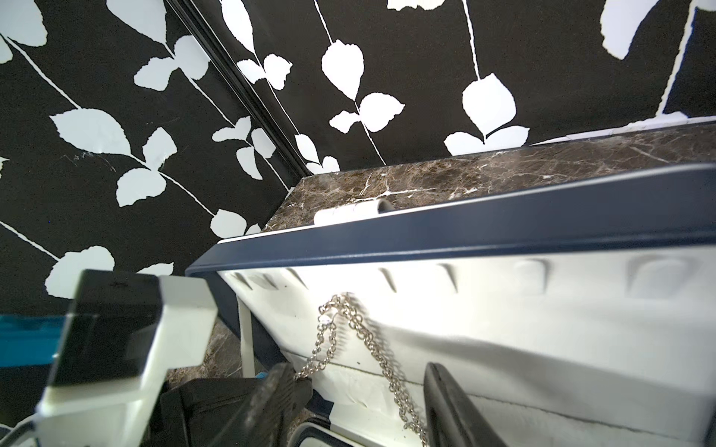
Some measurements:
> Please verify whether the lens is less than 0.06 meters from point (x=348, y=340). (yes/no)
no
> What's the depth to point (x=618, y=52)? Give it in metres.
roughly 0.303 meters
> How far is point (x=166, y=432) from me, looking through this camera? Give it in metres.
roughly 0.126 meters
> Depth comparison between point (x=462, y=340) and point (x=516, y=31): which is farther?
point (x=516, y=31)
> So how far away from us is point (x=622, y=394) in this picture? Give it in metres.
roughly 0.093 meters
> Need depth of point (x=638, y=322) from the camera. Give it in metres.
roughly 0.074 meters
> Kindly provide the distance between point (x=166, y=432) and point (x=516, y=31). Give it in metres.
roughly 0.505 meters
